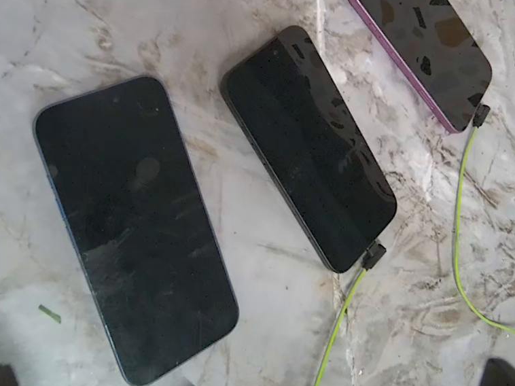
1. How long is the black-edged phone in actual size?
About 14.7 cm.
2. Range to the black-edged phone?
Close to 29.2 cm.
